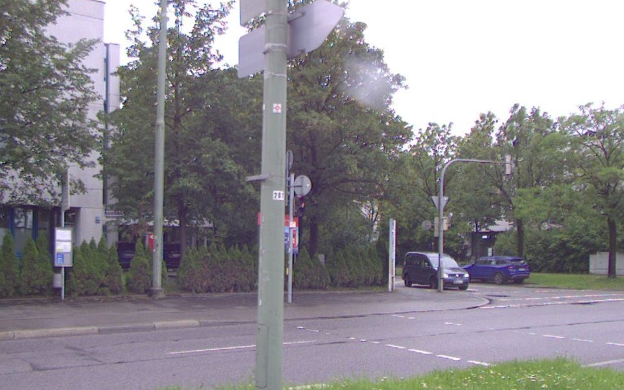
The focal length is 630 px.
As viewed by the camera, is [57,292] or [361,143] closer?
[57,292]

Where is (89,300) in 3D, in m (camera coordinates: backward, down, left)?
(-16.65, 2.78, 6.14)

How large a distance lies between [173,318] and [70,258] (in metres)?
5.11

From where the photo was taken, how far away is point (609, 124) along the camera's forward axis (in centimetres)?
3692

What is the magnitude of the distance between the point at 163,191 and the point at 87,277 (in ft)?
13.1

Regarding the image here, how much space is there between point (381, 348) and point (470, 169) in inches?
1298

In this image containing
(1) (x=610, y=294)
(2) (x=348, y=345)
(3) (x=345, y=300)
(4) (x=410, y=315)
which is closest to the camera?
(2) (x=348, y=345)

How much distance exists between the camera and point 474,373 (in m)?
6.21

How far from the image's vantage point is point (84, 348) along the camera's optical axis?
383 inches

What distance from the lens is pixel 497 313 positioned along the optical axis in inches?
677

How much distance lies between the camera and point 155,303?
16.4 m

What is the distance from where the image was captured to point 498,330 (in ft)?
42.6

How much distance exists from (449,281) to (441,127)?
1883 cm

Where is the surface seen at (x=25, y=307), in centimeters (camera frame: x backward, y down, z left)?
(-1448, 260, 699)

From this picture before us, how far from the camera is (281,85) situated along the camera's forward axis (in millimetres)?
4558

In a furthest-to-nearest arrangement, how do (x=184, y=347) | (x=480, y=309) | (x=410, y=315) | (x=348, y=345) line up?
(x=480, y=309) → (x=410, y=315) → (x=348, y=345) → (x=184, y=347)

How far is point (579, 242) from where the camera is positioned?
50923mm

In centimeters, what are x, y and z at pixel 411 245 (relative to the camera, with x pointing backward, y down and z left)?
(-6625, 509, -1014)

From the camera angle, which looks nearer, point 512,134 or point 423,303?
point 423,303

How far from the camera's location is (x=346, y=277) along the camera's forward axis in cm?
2415

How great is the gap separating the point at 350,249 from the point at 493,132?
871 inches

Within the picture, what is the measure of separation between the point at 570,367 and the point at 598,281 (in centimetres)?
3186

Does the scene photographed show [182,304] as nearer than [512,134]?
Yes
